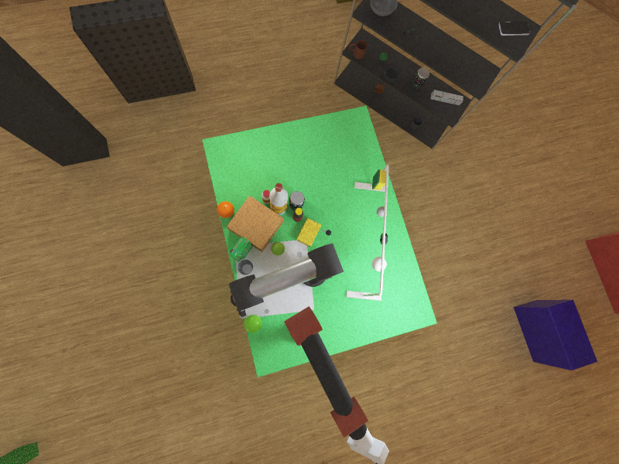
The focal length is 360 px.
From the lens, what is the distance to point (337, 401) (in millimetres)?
967

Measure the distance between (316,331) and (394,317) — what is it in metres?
0.761

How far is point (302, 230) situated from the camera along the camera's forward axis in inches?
63.51

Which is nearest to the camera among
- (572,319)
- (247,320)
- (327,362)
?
(327,362)

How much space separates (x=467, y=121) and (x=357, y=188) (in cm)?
141.4

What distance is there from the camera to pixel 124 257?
2.200m

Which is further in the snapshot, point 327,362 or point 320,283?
point 320,283

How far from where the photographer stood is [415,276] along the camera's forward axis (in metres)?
1.652

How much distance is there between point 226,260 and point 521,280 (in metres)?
1.962

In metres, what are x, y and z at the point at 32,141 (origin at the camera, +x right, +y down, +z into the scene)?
(-1.516, -0.493, 1.947)

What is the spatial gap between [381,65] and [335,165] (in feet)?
3.175

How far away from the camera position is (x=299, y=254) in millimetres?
1623

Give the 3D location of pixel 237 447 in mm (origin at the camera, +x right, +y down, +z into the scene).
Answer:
(-416, 1238, 2046)

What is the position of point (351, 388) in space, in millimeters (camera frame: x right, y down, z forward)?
(256, 951, 2163)

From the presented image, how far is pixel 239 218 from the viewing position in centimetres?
155.1

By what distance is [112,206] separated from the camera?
225.5 cm

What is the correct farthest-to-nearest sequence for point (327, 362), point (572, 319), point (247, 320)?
point (572, 319), point (247, 320), point (327, 362)

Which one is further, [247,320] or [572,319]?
[572,319]

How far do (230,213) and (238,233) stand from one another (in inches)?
4.20

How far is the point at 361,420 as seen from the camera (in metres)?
0.972

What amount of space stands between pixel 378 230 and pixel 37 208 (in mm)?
2090

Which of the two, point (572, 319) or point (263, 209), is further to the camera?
point (572, 319)

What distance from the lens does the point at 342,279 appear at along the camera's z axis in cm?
162.0
